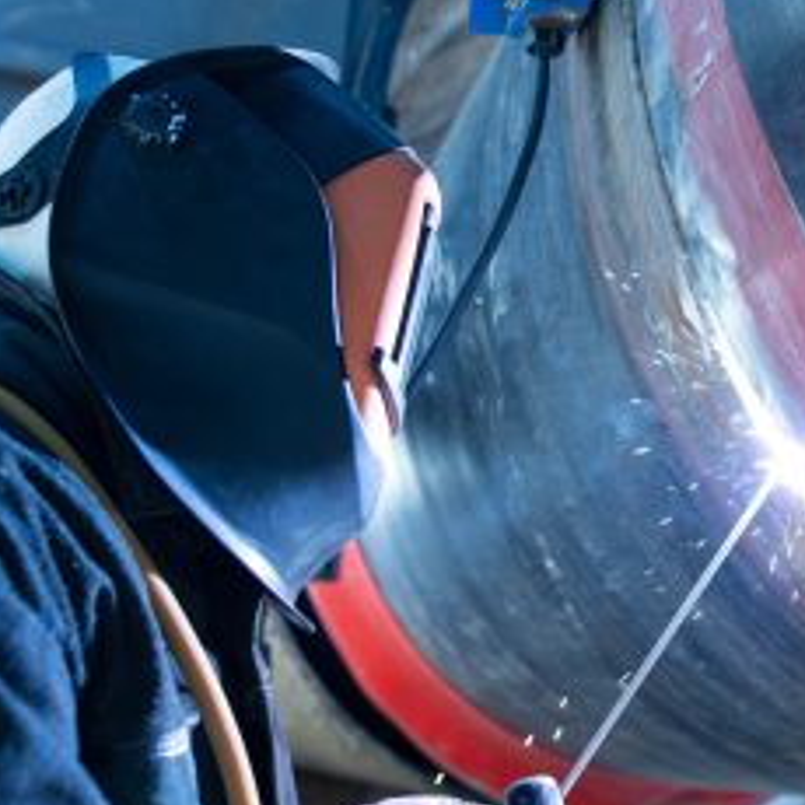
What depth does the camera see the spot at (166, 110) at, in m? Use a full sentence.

The spot at (166, 110) appears at a camera distance of 0.998 m.

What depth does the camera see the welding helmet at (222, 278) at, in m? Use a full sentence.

The welding helmet at (222, 278) appears at a camera distance of 0.979 m.

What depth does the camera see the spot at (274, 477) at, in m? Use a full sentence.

The spot at (274, 477) appears at a camera distance of 0.994 m.

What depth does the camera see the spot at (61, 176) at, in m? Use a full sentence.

The spot at (61, 176) appears at a camera distance of 0.969 m.

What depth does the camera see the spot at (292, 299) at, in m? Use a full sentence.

The spot at (292, 299) appears at a camera distance of 0.995 m.

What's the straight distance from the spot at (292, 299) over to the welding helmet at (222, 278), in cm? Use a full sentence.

In the real scene, the spot at (292, 299) and the welding helmet at (222, 278) are separated by 4.2 cm, point to point.

